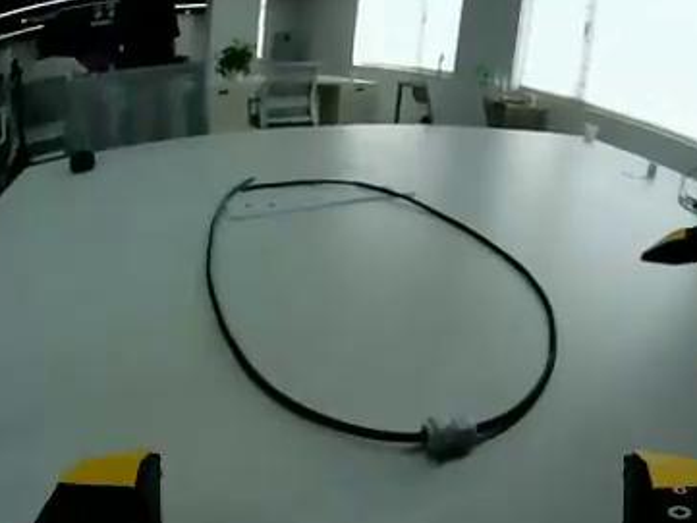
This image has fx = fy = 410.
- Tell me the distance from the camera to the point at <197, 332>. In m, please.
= 0.312
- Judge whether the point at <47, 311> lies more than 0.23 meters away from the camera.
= Yes
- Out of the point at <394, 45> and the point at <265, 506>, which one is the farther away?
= point at <394, 45>
